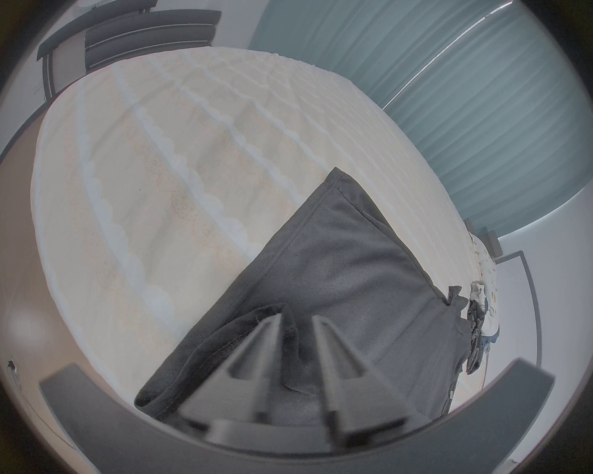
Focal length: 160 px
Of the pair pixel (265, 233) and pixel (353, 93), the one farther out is pixel (353, 93).
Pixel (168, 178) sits 10.9 cm from the camera.
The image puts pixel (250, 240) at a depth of 12.9 cm.
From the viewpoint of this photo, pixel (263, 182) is 15.5 cm away.
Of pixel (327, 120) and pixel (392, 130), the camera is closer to pixel (327, 120).
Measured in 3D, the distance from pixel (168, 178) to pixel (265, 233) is 9.9 cm.
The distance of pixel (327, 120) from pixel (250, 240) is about 30.5 cm.
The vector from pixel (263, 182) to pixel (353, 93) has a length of 82.5 cm.
